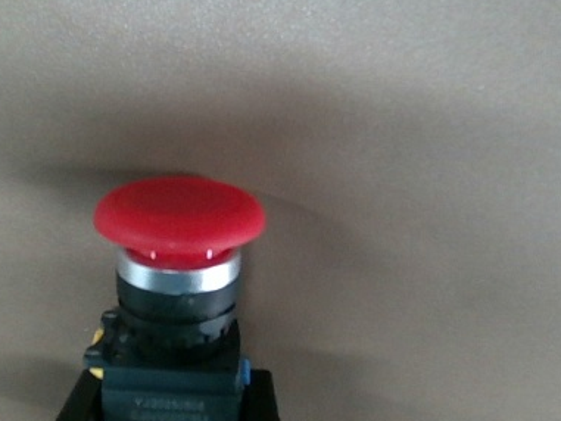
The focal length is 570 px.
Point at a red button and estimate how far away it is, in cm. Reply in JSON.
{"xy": [173, 221], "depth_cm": 12.4}
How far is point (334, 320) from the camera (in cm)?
15.5
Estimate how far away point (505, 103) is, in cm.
13.9
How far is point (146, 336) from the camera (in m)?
0.130
